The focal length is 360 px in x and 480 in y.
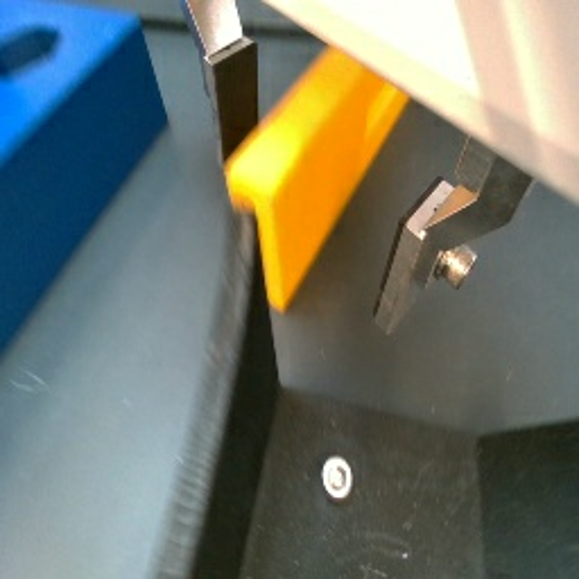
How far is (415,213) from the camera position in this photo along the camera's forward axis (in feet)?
0.332

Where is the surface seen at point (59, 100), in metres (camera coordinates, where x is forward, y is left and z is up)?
(0.159, 0.101, 0.065)

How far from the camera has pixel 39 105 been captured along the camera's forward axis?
15.6 centimetres

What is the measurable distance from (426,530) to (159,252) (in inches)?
5.77

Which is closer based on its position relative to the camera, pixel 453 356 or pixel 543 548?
pixel 543 548

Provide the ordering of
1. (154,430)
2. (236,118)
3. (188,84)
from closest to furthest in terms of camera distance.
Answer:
(154,430) → (236,118) → (188,84)

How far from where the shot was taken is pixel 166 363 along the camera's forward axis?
15.0cm

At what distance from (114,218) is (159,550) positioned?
0.433ft

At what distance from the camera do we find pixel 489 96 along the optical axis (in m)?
0.064

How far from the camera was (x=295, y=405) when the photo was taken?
13.0 cm

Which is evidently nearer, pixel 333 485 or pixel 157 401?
pixel 333 485

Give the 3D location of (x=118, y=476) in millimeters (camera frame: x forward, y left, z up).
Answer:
(130, 61, -51)

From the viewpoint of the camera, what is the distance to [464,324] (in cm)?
14.8

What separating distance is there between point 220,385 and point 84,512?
87 mm

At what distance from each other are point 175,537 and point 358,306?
10.8 centimetres

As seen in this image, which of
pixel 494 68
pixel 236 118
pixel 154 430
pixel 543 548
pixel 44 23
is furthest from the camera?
pixel 44 23

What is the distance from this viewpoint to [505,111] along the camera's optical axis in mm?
63

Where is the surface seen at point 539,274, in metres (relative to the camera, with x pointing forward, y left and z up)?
(0.157, -0.115, 0.006)

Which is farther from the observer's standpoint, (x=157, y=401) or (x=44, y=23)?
(x=44, y=23)

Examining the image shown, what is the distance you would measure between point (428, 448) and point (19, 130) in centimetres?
18.7

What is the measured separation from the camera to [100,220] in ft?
0.634

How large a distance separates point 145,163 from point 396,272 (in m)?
0.166

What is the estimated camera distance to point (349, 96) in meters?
0.144
